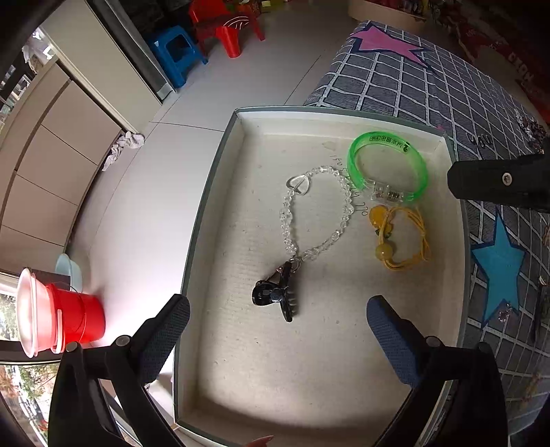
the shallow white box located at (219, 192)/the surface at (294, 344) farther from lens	shallow white box located at (219, 192)
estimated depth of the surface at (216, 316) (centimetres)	16
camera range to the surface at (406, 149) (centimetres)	16
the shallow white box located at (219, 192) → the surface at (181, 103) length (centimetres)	128
